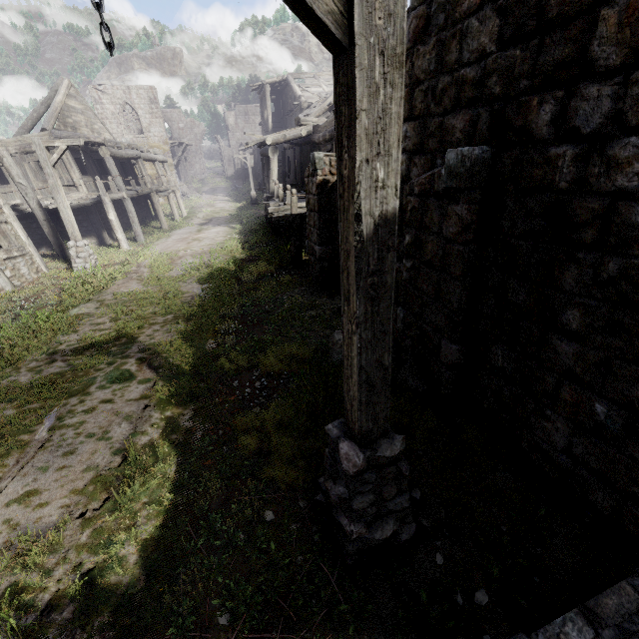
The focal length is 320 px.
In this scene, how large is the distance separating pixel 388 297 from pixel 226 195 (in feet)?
141

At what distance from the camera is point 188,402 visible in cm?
504

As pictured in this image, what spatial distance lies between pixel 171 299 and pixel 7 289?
22.9 ft

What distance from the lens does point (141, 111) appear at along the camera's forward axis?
3284cm

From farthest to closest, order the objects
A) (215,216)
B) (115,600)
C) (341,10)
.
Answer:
(215,216), (115,600), (341,10)

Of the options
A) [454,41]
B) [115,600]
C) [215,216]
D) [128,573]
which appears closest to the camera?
[115,600]

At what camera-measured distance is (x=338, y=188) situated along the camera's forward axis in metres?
2.04

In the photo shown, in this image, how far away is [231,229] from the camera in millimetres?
20156

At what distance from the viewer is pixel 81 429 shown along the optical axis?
179 inches

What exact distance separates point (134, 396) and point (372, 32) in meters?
5.50

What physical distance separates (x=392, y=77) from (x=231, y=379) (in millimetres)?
5054

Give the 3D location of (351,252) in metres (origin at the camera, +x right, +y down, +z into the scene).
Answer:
(0.21, -0.43, 2.04)

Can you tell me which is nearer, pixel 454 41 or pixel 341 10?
pixel 341 10

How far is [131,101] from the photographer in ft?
106

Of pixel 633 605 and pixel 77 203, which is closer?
pixel 633 605

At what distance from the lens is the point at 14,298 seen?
1050cm

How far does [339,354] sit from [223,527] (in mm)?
3313

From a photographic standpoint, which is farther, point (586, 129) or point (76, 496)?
point (76, 496)

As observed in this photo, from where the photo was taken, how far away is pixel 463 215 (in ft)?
11.6

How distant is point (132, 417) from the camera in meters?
4.70

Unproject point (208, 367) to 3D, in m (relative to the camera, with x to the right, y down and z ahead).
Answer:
(-2.07, 0.90, 5.93)

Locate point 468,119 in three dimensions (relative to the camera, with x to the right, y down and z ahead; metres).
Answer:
(1.65, -2.22, 3.54)

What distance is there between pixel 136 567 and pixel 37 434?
9.42 ft
